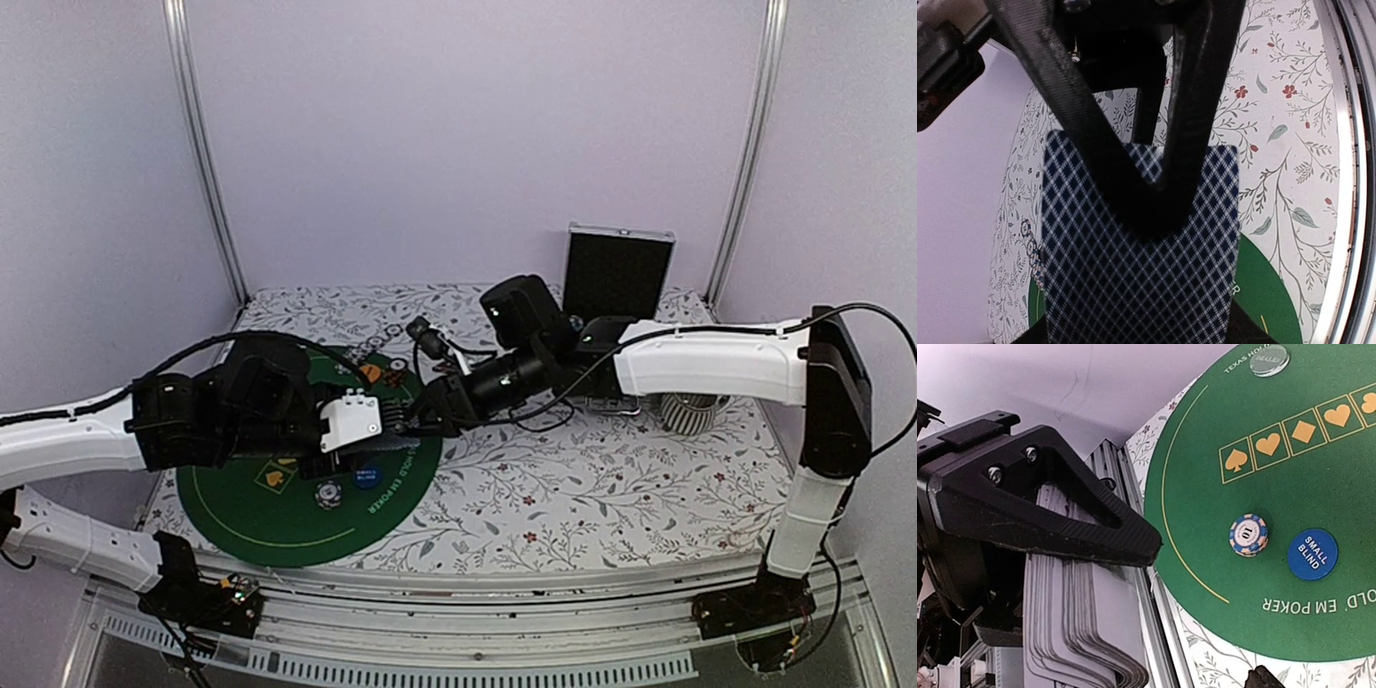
(1) Say the move that gets the fingers lined up with the deck @ column 1082, row 636. Roughly is fine. Don't use digits.
Solution: Left: twenty-three millimetres / up: twenty-eight millimetres
